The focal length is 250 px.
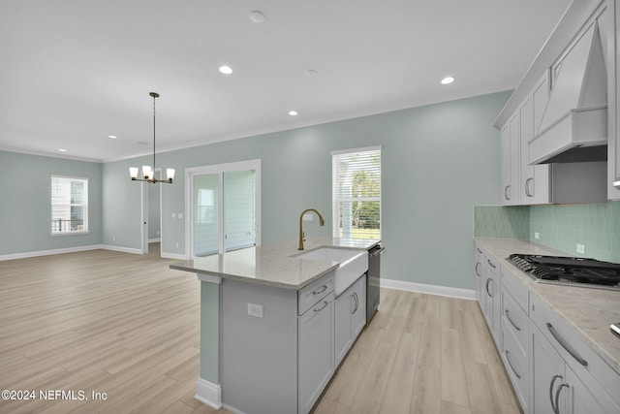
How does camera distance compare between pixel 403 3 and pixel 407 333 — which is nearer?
pixel 403 3

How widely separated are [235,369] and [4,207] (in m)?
8.76

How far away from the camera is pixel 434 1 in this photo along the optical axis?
6.43 feet

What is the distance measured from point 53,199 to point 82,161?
53.1 inches

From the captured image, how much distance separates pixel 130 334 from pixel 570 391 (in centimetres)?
338

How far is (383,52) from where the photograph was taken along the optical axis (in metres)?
2.60

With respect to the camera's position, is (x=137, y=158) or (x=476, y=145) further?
(x=137, y=158)

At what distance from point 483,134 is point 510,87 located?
62cm

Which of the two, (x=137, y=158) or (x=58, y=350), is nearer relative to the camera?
(x=58, y=350)

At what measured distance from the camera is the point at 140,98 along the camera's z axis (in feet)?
12.0

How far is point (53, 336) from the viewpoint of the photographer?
257 cm

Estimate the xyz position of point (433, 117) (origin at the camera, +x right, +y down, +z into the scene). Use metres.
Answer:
(1.79, -1.29, 3.67)

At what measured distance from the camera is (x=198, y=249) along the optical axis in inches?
245

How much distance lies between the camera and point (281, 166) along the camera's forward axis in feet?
16.0

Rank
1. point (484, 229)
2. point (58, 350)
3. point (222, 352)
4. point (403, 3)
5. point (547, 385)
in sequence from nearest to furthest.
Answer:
point (547, 385) → point (222, 352) → point (403, 3) → point (58, 350) → point (484, 229)

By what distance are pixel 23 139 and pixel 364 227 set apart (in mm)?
7681

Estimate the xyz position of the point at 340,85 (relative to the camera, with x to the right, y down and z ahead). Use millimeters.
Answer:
(400, -1588, 3320)

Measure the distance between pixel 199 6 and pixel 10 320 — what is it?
400cm

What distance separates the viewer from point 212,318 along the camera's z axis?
1.64m

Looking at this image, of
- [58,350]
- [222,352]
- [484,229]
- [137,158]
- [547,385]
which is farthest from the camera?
[137,158]

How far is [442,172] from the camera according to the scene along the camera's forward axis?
11.9 ft

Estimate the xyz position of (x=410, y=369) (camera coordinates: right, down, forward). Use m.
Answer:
(0.80, 1.30, 2.03)

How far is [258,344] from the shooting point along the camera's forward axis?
4.92ft
